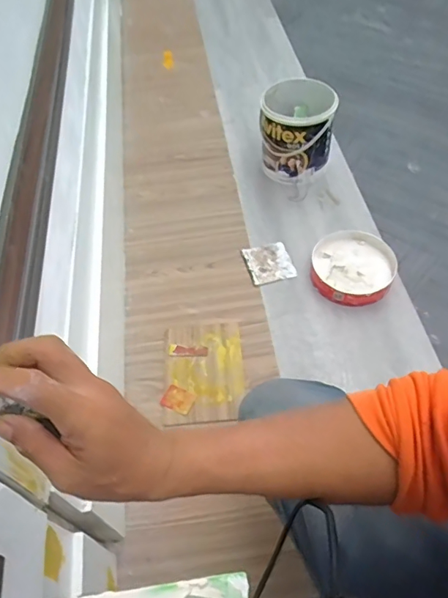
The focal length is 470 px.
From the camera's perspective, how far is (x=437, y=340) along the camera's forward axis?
3.020ft

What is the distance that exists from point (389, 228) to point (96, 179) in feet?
2.202

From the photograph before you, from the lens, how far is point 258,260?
106.7cm

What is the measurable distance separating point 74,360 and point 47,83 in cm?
58.2

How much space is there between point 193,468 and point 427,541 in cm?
25.3

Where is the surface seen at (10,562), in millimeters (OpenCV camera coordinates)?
(-182, 224, 402)

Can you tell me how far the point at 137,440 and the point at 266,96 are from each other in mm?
1011

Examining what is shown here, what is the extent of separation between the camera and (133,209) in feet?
3.967

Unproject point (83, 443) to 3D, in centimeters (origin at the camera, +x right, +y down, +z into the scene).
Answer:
(-9.3, 9.4, 31.0)

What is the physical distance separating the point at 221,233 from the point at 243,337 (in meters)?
0.302

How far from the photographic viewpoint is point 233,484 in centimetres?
35.6

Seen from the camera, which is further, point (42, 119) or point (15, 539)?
point (42, 119)

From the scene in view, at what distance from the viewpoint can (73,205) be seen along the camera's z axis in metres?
0.810

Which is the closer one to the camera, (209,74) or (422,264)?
(422,264)

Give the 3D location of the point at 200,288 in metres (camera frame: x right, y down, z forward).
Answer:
(-0.052, -0.023, 1.032)

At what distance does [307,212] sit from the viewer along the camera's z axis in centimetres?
116.6

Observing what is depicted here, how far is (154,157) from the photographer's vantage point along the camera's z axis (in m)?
1.326

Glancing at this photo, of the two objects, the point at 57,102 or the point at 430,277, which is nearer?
the point at 57,102

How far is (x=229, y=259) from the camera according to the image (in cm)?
108.2

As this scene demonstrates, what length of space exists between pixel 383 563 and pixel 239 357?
1.691ft

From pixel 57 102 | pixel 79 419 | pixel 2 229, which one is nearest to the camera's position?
pixel 79 419

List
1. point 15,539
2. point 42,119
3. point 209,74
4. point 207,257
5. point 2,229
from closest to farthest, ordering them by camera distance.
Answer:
point 15,539, point 2,229, point 42,119, point 207,257, point 209,74

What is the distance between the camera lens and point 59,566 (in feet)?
1.707
